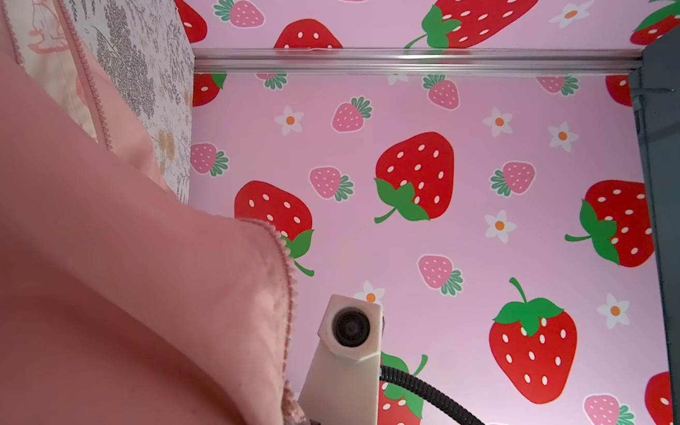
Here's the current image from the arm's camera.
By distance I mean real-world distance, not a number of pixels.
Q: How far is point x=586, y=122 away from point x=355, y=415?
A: approximately 88.5 centimetres
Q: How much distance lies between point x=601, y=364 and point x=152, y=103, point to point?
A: approximately 91.6 centimetres
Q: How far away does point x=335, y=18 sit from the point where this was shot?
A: approximately 70.9 centimetres
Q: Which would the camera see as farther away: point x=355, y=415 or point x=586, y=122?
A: point x=586, y=122
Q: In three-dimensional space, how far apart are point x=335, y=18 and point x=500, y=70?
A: approximately 38.5 centimetres
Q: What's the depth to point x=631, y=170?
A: approximately 85.4 centimetres
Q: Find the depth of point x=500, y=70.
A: approximately 85.6 centimetres
